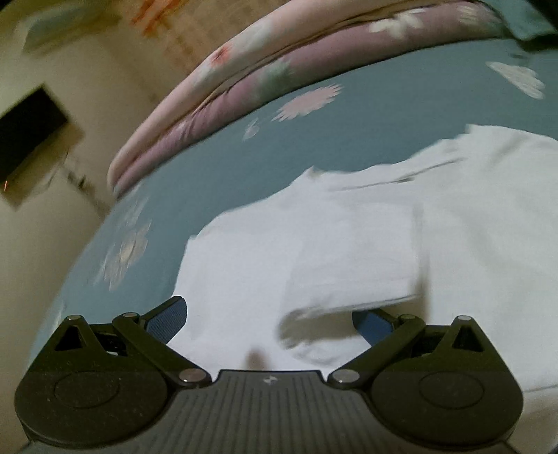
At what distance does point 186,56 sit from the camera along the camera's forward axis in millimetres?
1887

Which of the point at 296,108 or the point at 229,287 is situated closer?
the point at 229,287

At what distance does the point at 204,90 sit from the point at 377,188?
662 millimetres

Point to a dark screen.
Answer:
[27, 129]

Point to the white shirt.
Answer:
(348, 244)

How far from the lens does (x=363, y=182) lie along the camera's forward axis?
224 mm

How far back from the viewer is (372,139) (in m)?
0.264

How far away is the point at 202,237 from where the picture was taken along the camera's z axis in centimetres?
31.2

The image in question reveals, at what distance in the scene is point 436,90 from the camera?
25.3cm

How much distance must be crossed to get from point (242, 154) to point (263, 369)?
0.380m

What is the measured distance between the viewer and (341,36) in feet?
1.430

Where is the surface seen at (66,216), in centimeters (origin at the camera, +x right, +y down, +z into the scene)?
(-131.8, -15.7, 131.1)

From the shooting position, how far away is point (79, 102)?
1.395m

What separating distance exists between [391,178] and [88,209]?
6.041ft

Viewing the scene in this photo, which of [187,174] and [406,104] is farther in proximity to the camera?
[187,174]

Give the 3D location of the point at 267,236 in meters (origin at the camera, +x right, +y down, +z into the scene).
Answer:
(-0.001, -0.004, 0.252)

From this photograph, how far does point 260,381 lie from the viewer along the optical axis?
56mm

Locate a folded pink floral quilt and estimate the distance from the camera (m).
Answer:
[279,63], 0.535 m

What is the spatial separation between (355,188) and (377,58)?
1.439 ft

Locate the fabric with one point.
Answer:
[352, 297]

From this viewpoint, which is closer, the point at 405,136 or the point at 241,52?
the point at 405,136
